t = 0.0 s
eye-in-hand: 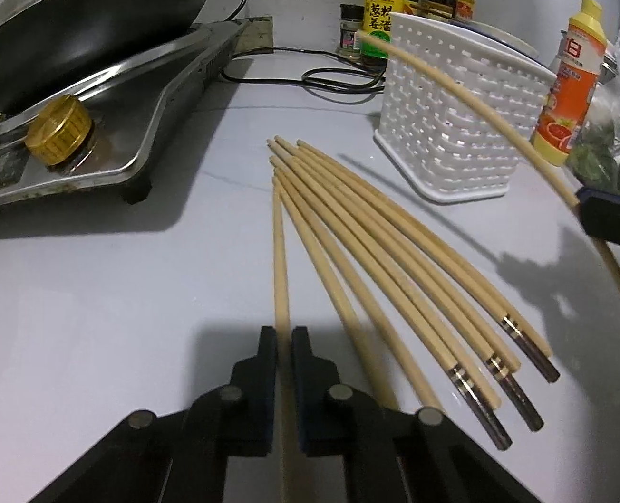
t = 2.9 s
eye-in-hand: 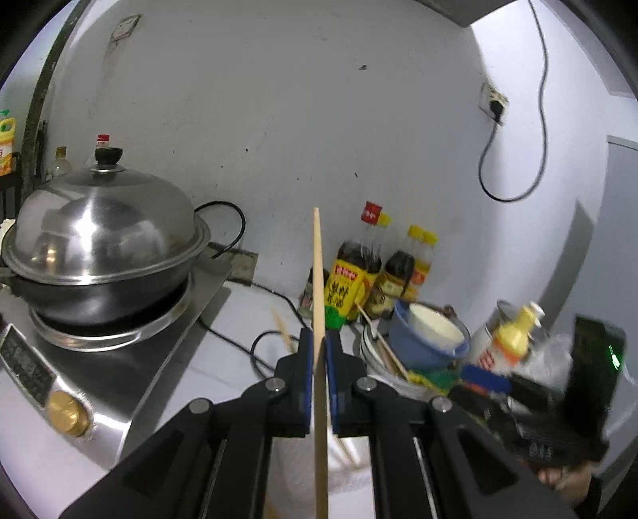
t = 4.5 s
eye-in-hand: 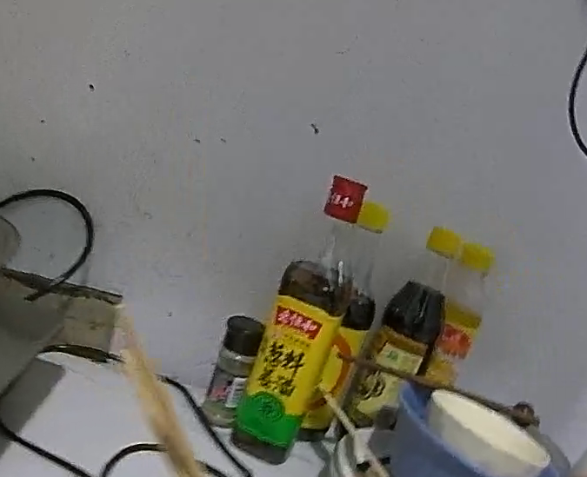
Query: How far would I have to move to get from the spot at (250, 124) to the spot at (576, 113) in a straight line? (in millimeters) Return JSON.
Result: {"estimate_mm": 379}
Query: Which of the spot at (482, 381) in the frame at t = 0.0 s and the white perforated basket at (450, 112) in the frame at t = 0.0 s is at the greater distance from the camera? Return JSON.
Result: {"estimate": "white perforated basket at (450, 112) in the frame at t = 0.0 s"}
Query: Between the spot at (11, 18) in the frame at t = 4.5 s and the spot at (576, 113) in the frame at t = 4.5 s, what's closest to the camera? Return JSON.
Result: {"estimate": "spot at (11, 18) in the frame at t = 4.5 s"}
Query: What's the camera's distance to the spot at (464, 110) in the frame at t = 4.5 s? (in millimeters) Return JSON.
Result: {"estimate_mm": 549}
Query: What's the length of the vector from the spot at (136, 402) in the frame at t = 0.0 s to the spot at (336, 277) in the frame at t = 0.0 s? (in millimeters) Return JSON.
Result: {"estimate_mm": 119}
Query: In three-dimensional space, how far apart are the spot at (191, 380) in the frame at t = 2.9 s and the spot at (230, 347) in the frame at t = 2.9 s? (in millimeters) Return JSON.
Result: {"estimate_mm": 93}
